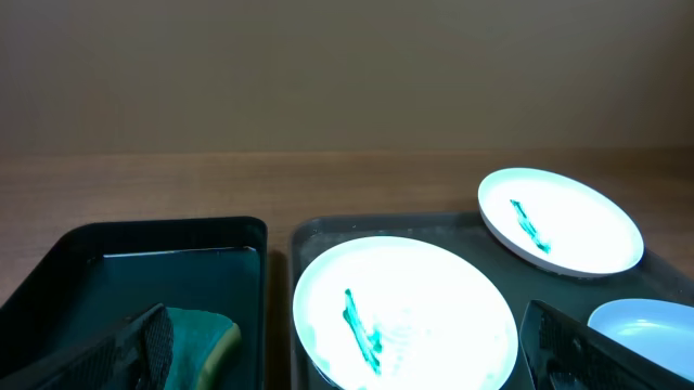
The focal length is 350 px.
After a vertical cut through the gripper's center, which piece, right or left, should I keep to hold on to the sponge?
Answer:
Left.
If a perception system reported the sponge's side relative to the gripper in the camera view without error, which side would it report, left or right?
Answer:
Left.
